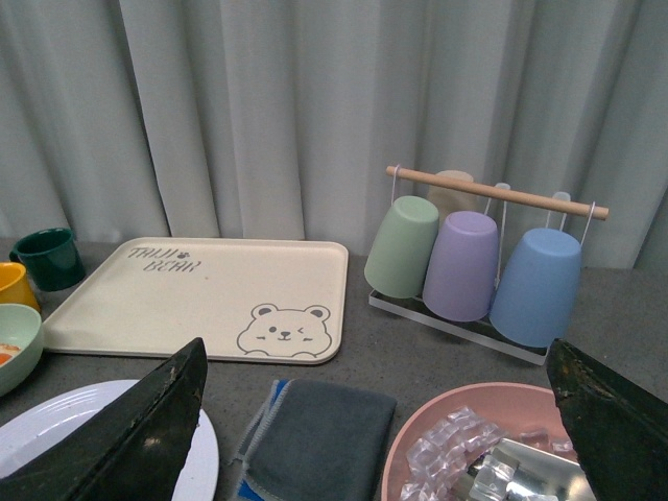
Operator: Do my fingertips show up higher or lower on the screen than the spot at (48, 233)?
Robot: lower
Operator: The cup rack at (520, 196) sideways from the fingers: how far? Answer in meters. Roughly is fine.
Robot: 0.20 m right
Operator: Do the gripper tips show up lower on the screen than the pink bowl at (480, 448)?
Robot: no
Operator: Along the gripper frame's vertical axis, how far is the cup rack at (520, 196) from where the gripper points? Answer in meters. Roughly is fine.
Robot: 0.11 m down
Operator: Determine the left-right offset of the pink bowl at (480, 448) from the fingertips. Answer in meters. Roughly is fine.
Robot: 0.10 m right
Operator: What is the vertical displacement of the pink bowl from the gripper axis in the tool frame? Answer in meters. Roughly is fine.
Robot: 0.20 m down
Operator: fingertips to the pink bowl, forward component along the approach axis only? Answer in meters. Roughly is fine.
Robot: 0.11 m
